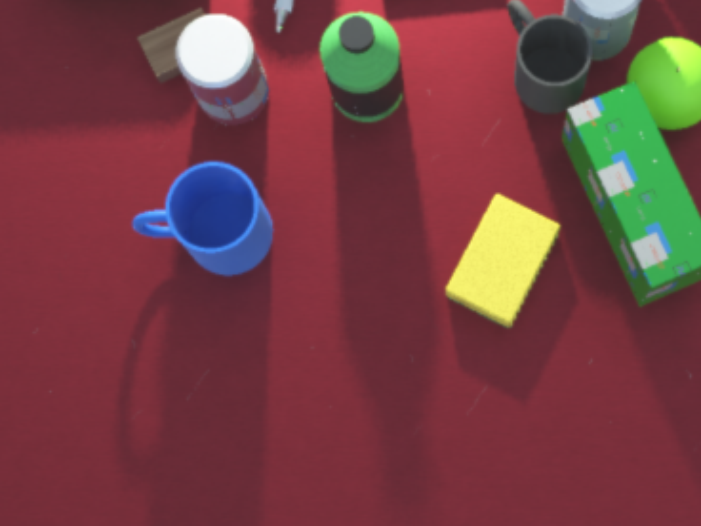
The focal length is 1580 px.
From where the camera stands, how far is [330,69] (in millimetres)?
1366

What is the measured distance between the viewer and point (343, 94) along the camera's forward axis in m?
1.399

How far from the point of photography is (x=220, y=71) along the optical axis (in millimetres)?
1360

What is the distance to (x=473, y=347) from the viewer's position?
1422 mm

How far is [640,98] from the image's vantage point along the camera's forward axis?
4.449ft
